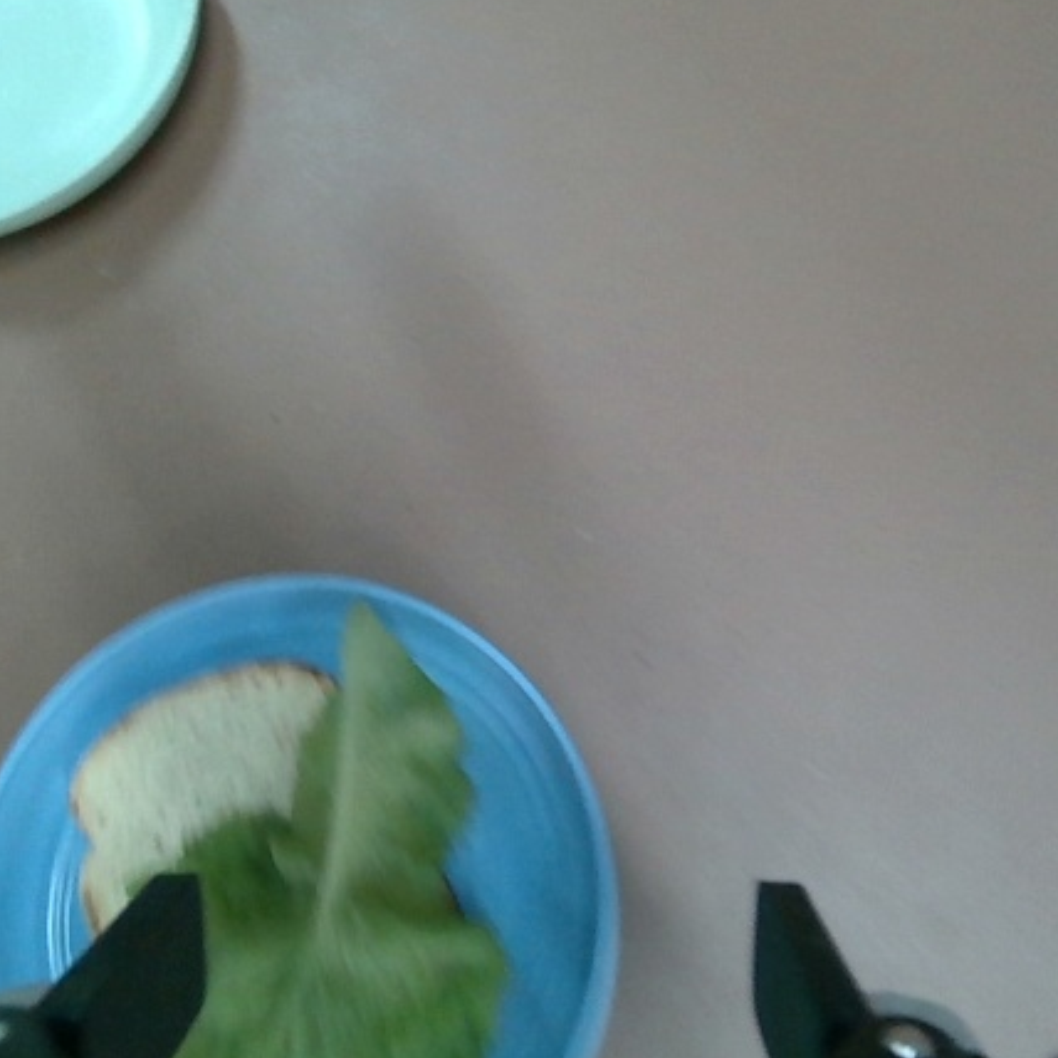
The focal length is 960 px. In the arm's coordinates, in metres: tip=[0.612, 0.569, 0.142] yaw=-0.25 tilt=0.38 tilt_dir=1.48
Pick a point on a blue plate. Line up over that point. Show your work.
Blue plate: at (530, 868)
Going straight down, the gripper lands at: (539, 866)
Gap right in the picture ~ -0.003 m
Gap up in the picture ~ -0.001 m
Picture right, in the arm's axes = (cos(yaw), sin(yaw)) = (cos(-0.25), sin(-0.25)) = (0.969, -0.247)
Picture up, in the arm's axes = (-sin(yaw), cos(yaw)) = (0.247, 0.969)
Move = gap right * picture right + gap up * picture up = -0.003 * (0.969, -0.247) + (-0.001) * (0.247, 0.969) = (-0.003, 0.000) m
New position = tip + move = (0.612, 0.569) + (-0.003, 0.000) = (0.609, 0.569) m
Length of the move = sqrt((-0.003)**2 + 0.000**2) = 0.003 m
Lined up before the move (within 0.02 m)? 0.003 < 0.02, so yes
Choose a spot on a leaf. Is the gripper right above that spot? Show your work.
Leaf: at (342, 1029)
Going straight down, the gripper lands at: (539, 866)
Gap right in the picture ~ -0.054 m
Gap up in the picture ~ -0.042 m
Picture right, in the arm's axes = (cos(yaw), sin(yaw)) = (cos(-0.25), sin(-0.25)) = (0.969, -0.247)
Picture up, in the arm's axes = (-sin(yaw), cos(yaw)) = (0.247, 0.969)
Move = gap right * picture right + gap up * picture up = -0.054 * (0.969, -0.247) + (-0.042) * (0.247, 0.969) = (-0.063, -0.027) m
New position = tip + move = (0.612, 0.569) + (-0.063, -0.027) = (0.549, 0.542) m
Length of the move = sqrt((-0.063)**2 + (-0.027)**2) = 0.069 m
Lined up (within 0.02 m)? 0.069 >= 0.02, so no
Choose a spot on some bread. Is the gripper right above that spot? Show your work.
Bread: at (201, 757)
Going straight down, the gripper lands at: (539, 866)
Gap right in the picture ~ -0.103 m
Gap up in the picture ~ 0.033 m
Picture right, in the arm's axes = (cos(yaw), sin(yaw)) = (cos(-0.25), sin(-0.25)) = (0.969, -0.247)
Picture up, in the arm's axes = (-sin(yaw), cos(yaw)) = (0.247, 0.969)
Move = gap right * picture right + gap up * picture up = -0.103 * (0.969, -0.247) + 0.033 * (0.247, 0.969) = (-0.092, 0.057) m
New position = tip + move = (0.612, 0.569) + (-0.092, 0.057) = (0.520, 0.626) m
Length of the move = sqrt((-0.092)**2 + 0.057**2) = 0.108 m
Lined up (within 0.02 m)? 0.108 >= 0.02, so no
